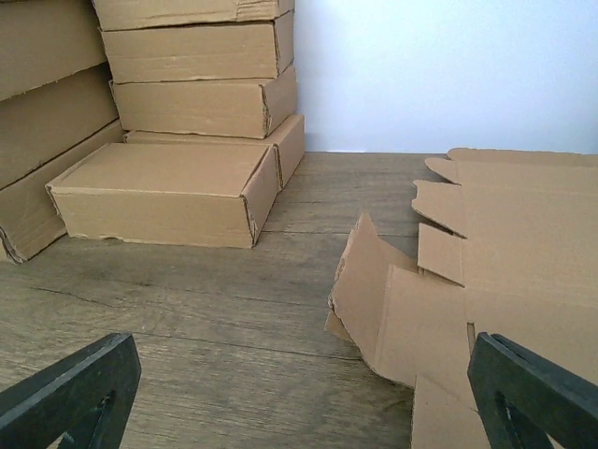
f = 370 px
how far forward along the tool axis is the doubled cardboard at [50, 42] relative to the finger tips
0.28 metres

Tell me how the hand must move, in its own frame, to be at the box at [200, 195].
left: 0.08 metres, down: 0.03 metres and forward: 0.20 metres

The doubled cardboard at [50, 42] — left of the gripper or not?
yes

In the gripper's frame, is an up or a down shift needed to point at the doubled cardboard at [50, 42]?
up

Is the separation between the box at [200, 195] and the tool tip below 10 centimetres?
no

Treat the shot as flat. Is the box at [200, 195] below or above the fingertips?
above

